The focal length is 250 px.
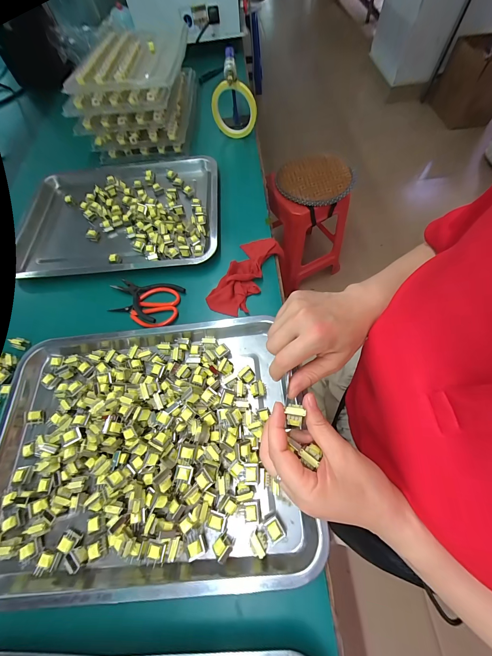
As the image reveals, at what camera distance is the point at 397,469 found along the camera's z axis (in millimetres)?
218

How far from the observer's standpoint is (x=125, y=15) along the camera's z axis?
0.723 m

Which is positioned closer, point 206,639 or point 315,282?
point 206,639

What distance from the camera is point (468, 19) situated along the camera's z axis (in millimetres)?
1303

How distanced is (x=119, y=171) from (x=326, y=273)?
0.932 m

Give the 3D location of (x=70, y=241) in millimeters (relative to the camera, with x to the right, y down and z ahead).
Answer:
(-342, -169, 489)

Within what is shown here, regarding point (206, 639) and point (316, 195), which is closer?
point (206, 639)

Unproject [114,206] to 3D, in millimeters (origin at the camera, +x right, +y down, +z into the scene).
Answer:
(-250, -231, 477)

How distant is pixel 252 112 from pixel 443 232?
485 mm

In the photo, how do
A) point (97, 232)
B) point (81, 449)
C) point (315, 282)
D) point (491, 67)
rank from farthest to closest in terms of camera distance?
point (491, 67), point (315, 282), point (97, 232), point (81, 449)

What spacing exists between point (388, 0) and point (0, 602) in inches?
102.42

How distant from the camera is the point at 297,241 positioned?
1021mm

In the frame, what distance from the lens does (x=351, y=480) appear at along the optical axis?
199mm

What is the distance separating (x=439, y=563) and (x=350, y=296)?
228 mm

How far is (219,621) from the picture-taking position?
259 millimetres

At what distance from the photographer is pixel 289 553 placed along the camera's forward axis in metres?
0.255

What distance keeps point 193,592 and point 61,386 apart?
0.900 ft

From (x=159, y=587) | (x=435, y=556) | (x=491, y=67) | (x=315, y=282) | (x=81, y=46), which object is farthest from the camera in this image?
(x=491, y=67)

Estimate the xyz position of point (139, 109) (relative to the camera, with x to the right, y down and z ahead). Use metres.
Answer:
(-0.210, -0.432, 0.494)

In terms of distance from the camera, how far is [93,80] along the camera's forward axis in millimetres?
454

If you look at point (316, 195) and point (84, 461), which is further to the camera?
point (316, 195)

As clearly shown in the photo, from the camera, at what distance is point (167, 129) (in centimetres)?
52.0

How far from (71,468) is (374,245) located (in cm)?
172.8
